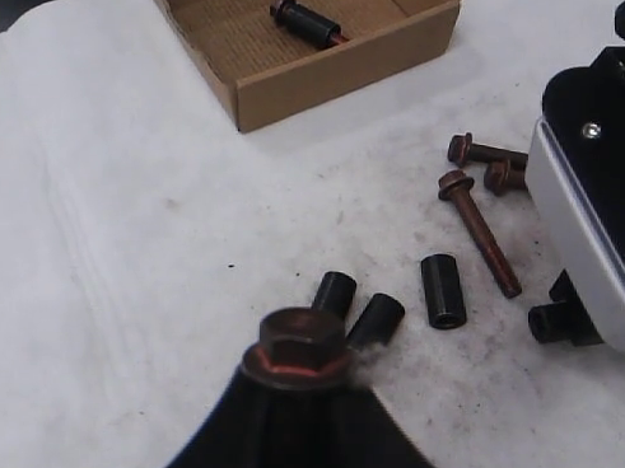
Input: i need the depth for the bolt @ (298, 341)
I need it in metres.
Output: 0.105 m.
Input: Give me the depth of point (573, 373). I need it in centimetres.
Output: 30.0 cm.
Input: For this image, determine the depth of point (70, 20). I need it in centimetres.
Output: 43.1 cm.
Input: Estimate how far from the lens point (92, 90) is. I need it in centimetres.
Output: 39.6 cm.
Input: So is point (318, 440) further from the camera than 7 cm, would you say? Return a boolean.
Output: True
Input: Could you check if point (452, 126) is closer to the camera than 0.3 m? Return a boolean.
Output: False
